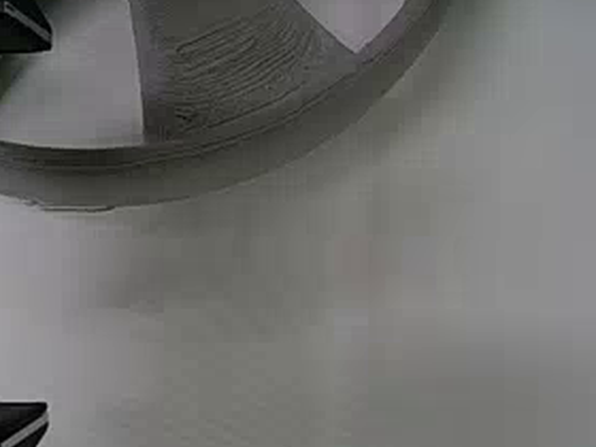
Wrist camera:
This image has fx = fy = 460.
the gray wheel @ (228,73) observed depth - 19.3 centimetres
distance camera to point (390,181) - 20.6 centimetres
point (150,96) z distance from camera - 19.1 centimetres
